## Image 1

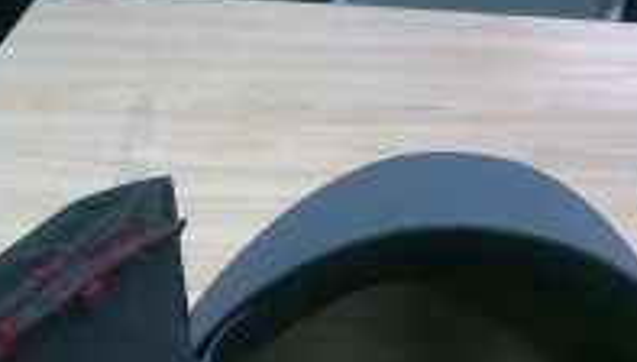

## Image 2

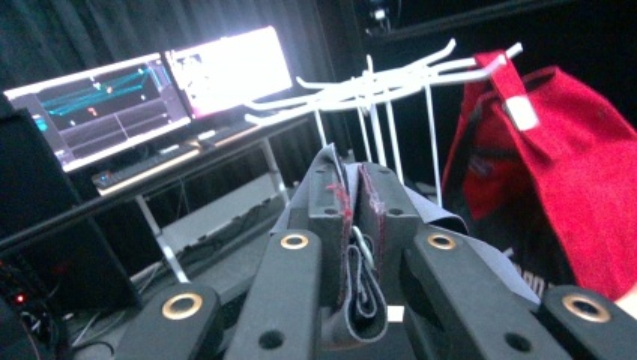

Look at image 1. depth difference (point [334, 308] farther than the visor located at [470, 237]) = 7.9 cm
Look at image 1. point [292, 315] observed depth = 18.4 cm
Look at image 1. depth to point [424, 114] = 37.3 cm
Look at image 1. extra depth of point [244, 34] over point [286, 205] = 18.4 cm
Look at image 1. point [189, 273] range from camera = 24.9 cm
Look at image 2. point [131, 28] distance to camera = 184.7 cm
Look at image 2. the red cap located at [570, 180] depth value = 23.9 cm
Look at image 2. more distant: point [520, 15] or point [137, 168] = Point [137, 168]
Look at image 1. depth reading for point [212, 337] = 16.2 cm
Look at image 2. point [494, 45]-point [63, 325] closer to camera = Point [494, 45]
